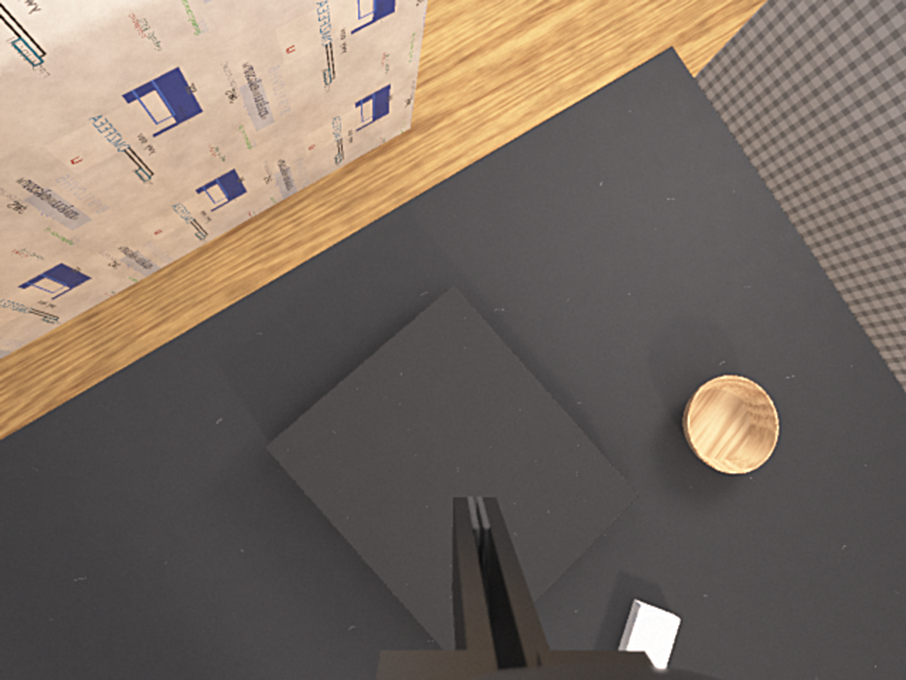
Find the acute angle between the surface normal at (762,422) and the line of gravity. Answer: About 68°
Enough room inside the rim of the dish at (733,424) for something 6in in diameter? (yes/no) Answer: No
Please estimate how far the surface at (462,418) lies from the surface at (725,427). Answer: About 8in
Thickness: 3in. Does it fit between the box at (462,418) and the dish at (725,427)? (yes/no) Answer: No
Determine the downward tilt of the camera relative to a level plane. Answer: About 80°
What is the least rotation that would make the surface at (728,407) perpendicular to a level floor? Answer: About 90°
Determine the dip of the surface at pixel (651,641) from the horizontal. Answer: About 0°
